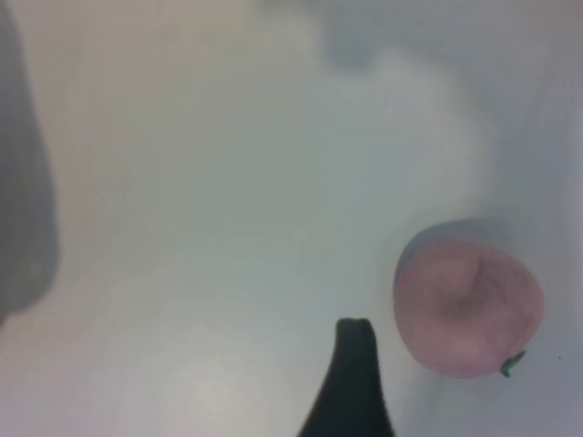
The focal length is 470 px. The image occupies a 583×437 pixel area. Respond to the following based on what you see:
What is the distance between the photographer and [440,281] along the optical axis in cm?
23.0

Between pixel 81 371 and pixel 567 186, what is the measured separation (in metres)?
0.277

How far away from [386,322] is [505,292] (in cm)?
6.2

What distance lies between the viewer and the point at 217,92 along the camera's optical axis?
0.247m

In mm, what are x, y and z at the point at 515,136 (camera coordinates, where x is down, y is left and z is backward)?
(-38, -117, -249)

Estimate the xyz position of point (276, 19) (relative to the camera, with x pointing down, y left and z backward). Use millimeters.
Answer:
(-99, 9, -246)

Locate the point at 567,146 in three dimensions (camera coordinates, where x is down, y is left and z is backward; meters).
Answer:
(-0.033, -0.144, -0.250)

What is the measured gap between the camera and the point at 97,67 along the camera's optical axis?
0.246m

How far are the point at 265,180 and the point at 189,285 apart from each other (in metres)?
0.069

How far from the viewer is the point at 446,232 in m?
0.250

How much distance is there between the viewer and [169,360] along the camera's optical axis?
0.827 feet

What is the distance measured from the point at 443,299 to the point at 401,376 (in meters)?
0.056

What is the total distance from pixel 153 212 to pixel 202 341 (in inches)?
2.92

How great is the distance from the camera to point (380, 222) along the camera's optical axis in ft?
0.820

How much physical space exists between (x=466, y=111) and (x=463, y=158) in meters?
0.025

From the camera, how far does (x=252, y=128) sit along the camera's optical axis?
0.248 m

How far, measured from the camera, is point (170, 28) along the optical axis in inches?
9.68

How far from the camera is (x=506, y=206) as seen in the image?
250 mm
